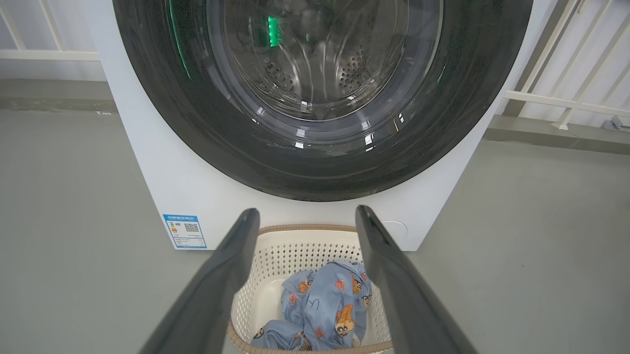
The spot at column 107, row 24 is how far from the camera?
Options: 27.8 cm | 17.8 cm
27.8 cm
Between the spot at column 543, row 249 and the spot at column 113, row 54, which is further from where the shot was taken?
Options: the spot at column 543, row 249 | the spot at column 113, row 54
the spot at column 543, row 249
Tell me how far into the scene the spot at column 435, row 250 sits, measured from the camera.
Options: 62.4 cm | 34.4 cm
62.4 cm
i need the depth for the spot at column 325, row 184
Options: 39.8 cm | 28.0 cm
39.8 cm
